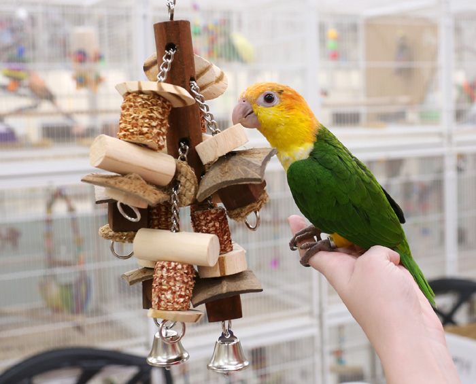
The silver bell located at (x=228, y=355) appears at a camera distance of 62.5 cm.
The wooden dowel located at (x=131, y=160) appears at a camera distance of 57.4 cm.
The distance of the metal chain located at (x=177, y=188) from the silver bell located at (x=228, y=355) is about 14.4 cm.
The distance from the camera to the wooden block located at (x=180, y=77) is 62.4 cm.
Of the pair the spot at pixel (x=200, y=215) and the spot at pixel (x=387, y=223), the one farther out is the spot at pixel (x=387, y=223).
